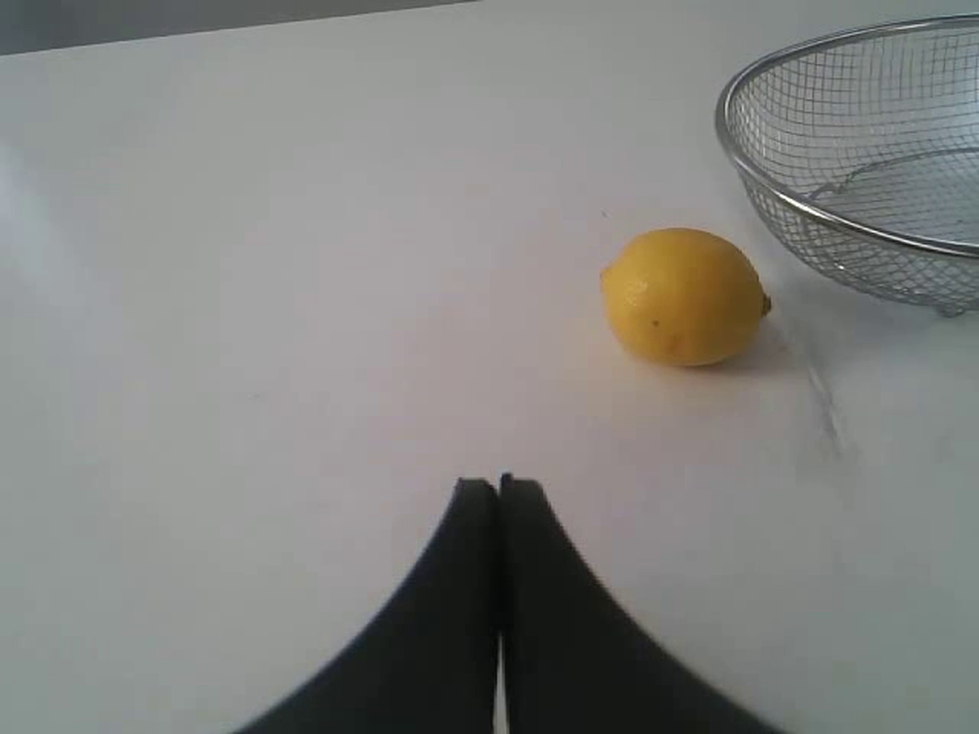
The basket at column 797, row 220 sits toward which compass direction, east or west, if this photo was taken with the camera level and looking north?
A: west B: east
B
From the camera's view, which side of the lemon, left or right, is farther from the gripper?
A: right B: left
A
If the lemon had to be moved to sit on the centre marker, should it go right or left?
A: left B: right
A
